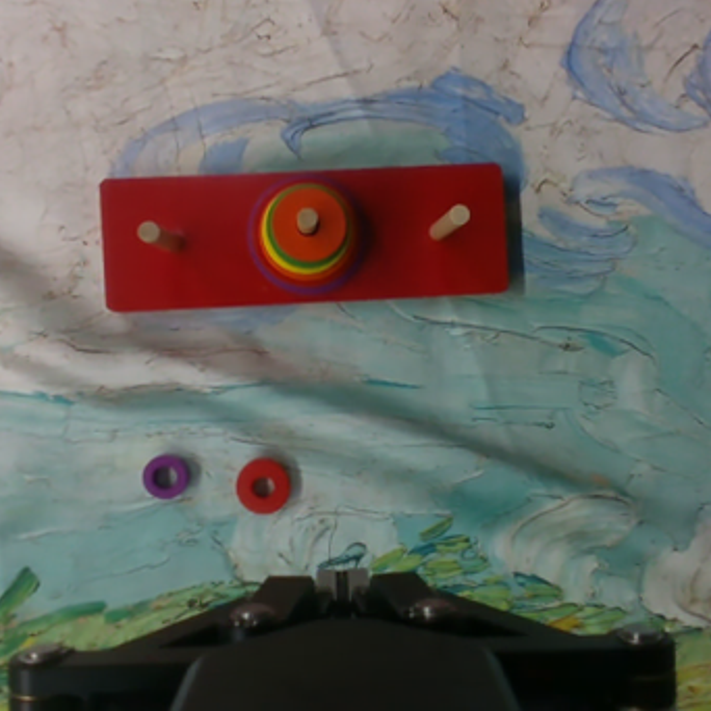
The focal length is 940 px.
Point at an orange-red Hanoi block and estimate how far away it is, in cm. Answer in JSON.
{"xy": [319, 235], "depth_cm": 37.2}
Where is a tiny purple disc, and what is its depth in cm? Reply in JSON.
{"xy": [167, 464], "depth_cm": 41.9}
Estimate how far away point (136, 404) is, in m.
0.421
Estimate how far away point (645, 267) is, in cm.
43.6
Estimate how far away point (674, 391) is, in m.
0.435
